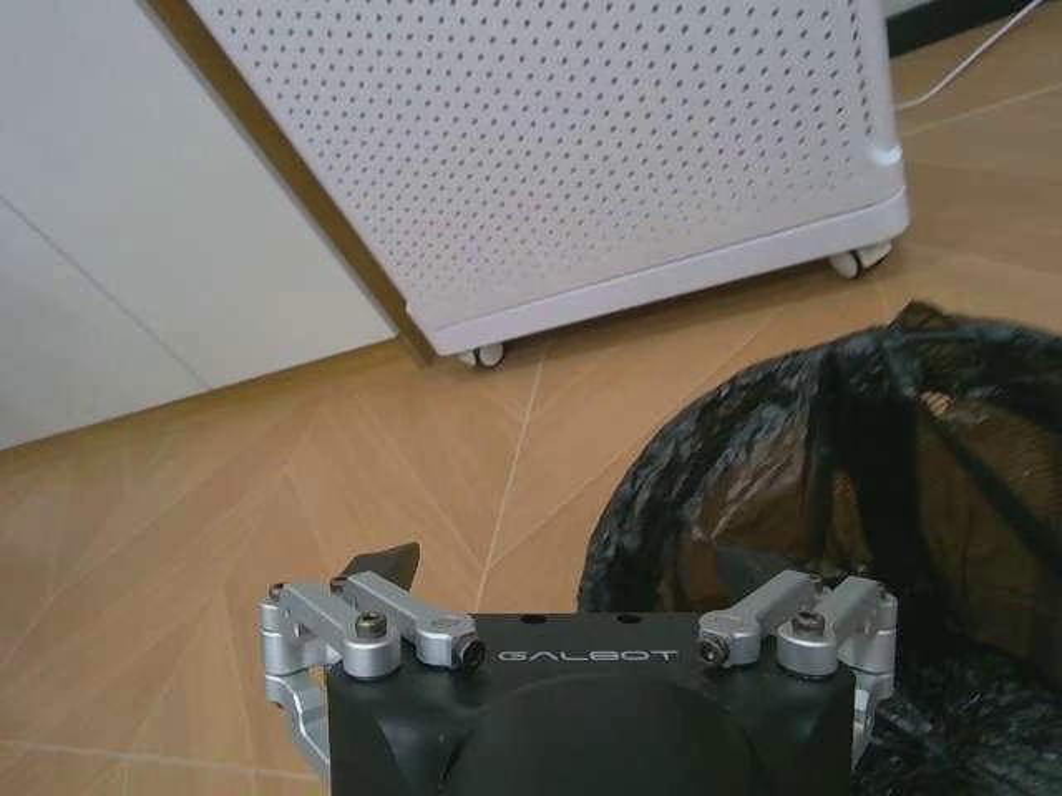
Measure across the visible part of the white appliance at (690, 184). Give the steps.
Physical size: about 61.3 cm
Endpoints: (321, 184), (905, 184)
Size in pixels = 905 - 321 = 584 px
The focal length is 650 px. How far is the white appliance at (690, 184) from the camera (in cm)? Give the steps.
Distance from the camera = focal length * physical size / size in pixels = 650 * 61.3 / 584 = 68.2 cm
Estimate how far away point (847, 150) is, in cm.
60.2
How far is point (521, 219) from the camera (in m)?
0.726
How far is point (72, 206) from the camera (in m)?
0.896
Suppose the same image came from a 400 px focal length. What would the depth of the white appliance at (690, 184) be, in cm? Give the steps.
Distance from the camera = focal length * physical size / size in pixels = 400 * 61.3 / 584 = 42.0 cm
